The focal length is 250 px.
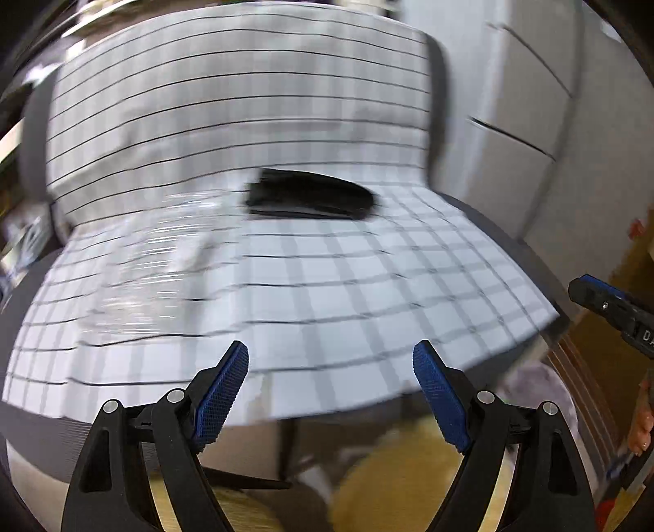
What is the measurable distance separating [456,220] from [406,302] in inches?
8.36

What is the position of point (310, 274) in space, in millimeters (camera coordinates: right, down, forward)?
(-17, -4, 227)

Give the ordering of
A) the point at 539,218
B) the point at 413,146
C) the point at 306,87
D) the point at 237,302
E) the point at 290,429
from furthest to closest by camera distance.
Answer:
the point at 539,218
the point at 413,146
the point at 306,87
the point at 237,302
the point at 290,429

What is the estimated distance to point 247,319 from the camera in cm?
17.9

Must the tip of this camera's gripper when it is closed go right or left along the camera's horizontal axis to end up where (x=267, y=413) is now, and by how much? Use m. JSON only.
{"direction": "left", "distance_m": 0.037}

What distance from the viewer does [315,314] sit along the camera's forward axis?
0.194 m

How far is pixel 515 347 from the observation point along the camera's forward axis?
189mm

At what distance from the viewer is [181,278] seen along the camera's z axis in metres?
0.207

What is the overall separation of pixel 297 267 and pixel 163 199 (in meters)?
0.270

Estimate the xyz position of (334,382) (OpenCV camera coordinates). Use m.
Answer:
(0.004, 0.067, 0.155)

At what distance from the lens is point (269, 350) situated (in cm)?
16.4

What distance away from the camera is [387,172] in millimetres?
423

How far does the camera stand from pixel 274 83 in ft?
0.917

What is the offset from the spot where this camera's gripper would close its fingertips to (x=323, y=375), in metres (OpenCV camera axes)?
(-0.003, 0.028, 0.027)

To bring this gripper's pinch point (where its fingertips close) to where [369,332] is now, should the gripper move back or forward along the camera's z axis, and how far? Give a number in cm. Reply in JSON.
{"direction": "forward", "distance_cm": 5.7}

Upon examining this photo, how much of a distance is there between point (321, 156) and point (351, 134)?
6.4 centimetres

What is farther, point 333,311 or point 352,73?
point 352,73

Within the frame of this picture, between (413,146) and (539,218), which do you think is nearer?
(413,146)

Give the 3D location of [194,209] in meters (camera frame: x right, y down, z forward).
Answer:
(-0.197, -0.102, 0.322)

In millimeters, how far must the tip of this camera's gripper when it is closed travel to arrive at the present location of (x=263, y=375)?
54

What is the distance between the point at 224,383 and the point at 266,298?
0.117 meters

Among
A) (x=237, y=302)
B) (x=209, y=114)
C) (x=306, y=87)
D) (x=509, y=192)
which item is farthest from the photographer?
(x=509, y=192)

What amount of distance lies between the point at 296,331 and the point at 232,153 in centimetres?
30.3

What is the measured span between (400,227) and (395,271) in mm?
93

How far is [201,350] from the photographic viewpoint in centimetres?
15.6

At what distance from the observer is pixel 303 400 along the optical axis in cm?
14.2

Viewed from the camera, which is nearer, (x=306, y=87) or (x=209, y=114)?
(x=209, y=114)
